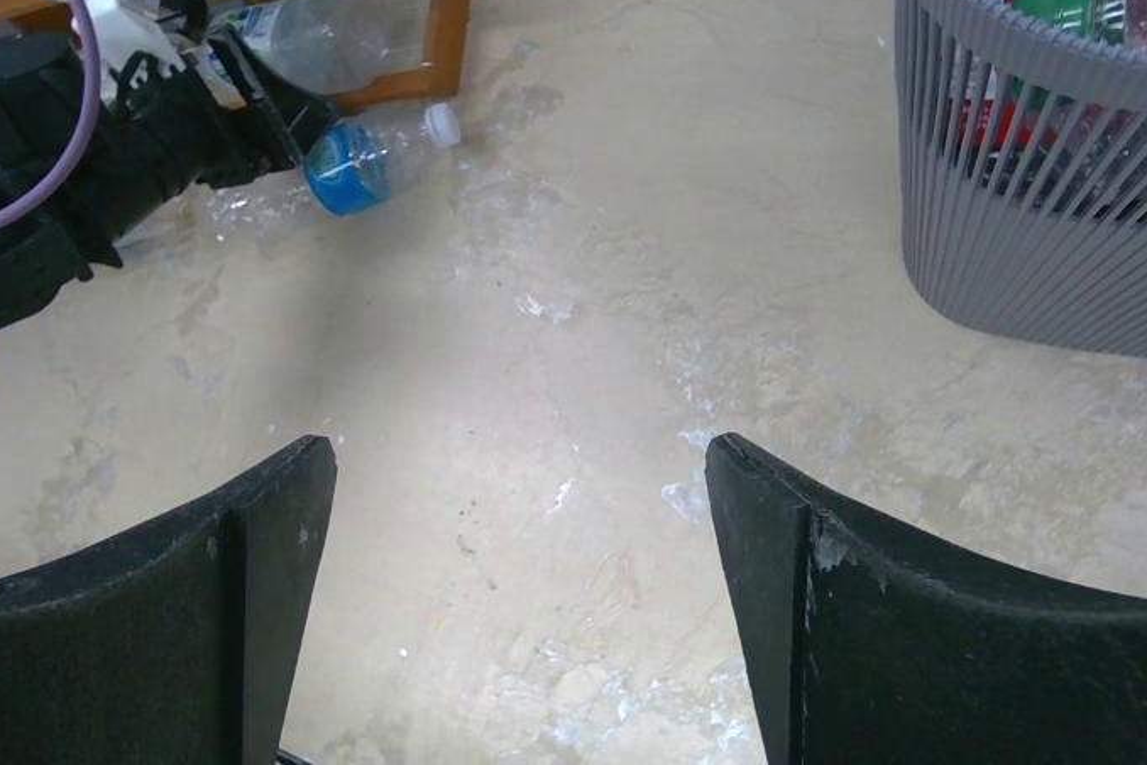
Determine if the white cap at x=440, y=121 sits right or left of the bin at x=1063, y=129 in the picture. Left
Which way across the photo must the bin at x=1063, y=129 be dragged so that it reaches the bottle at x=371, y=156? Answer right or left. Left
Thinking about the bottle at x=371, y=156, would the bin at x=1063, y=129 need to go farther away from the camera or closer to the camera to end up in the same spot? Farther
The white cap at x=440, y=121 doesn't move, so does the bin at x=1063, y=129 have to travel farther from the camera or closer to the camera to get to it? Farther
